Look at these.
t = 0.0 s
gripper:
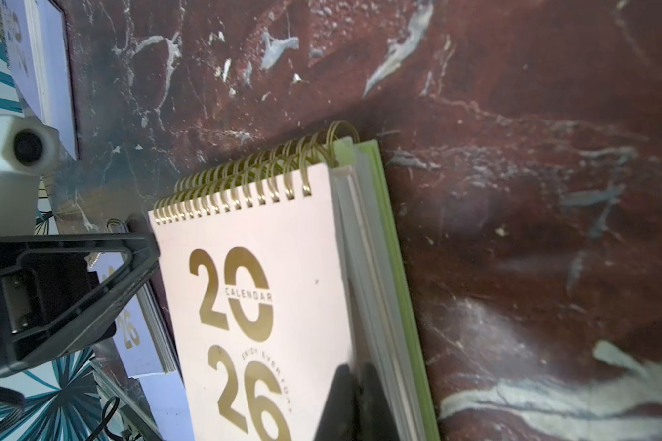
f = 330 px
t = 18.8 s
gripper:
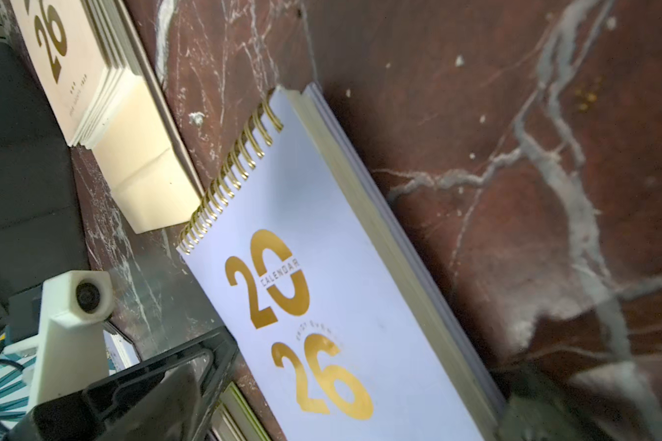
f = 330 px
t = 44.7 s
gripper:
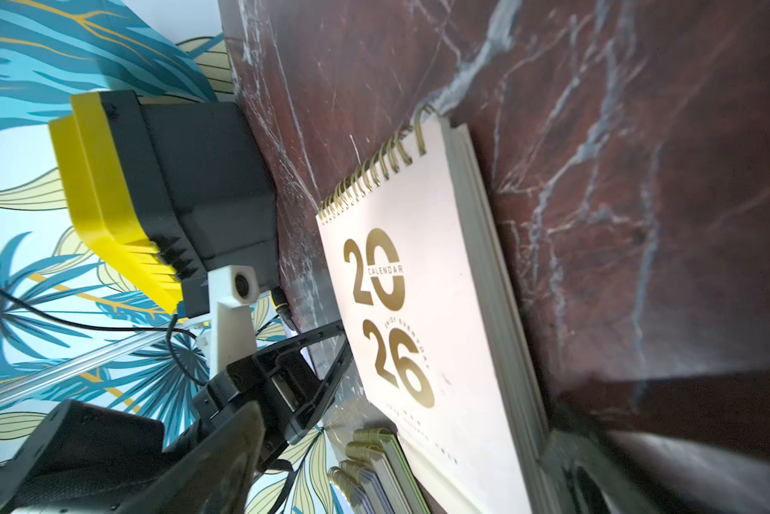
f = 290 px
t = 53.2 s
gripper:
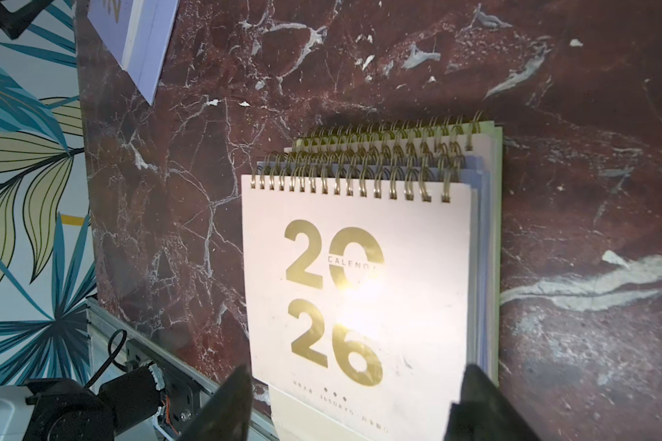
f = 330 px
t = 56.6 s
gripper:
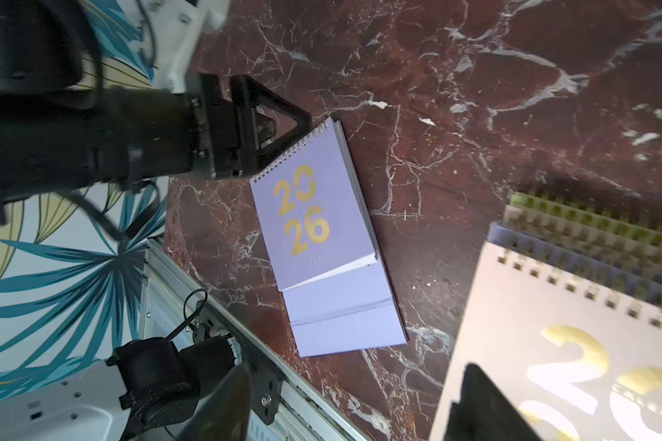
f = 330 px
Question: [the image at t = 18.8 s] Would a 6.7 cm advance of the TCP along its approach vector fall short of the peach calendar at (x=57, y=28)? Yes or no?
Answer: yes

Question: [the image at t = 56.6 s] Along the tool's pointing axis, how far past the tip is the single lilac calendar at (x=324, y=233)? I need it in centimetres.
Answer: Approx. 23.1 cm.

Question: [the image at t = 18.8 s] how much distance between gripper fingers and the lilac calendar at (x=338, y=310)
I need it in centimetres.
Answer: roughly 2.4 cm

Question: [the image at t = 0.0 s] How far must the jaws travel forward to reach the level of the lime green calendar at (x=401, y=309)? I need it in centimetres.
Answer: That'd be 2.5 cm.

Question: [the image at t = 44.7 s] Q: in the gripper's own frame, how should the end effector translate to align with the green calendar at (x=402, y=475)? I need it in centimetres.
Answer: Move the gripper 0.2 cm left and 18.5 cm down.

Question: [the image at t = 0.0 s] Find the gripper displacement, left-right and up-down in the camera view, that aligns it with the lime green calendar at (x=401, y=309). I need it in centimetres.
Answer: It needs 1.6 cm right and 0.1 cm up.

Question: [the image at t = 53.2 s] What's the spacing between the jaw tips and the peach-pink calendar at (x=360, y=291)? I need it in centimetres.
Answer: 7.8 cm.

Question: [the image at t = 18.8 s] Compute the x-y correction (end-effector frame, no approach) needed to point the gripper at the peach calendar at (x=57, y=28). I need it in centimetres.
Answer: About 17.7 cm left and 8.0 cm up.

